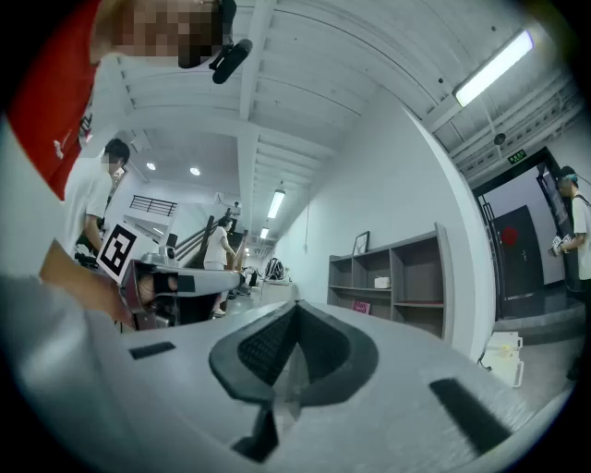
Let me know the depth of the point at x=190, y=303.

That's 0.140 m.

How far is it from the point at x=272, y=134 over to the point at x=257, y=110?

Just about 0.387 m.

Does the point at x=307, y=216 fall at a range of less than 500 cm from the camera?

Yes

